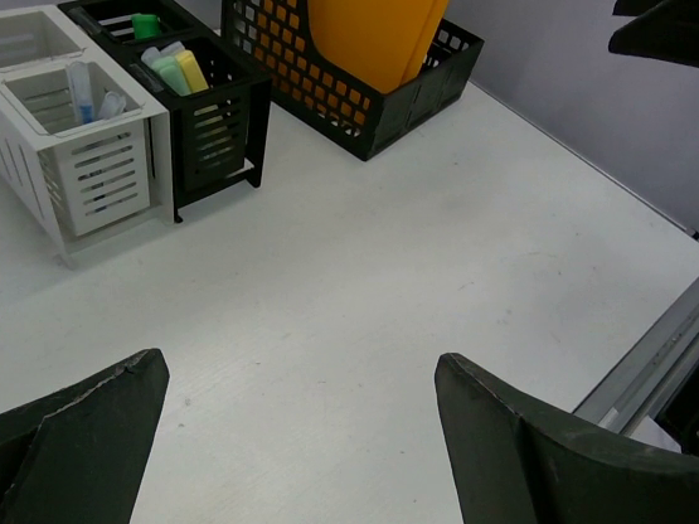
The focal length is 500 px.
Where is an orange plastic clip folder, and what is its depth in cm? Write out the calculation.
Location: (374, 38)
Edges: (316, 46), (428, 46)
Size in the image = 428 - 316 = 112 px
True size ~ 13.6 cm
Distance from the camera = focal length * true size / size in the image = 500 * 13.6 / 112 = 60.7 cm
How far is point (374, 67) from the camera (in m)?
0.590
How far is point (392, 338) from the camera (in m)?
0.462
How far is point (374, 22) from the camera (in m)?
0.561
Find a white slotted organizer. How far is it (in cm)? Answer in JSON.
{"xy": [87, 179], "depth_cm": 39.7}
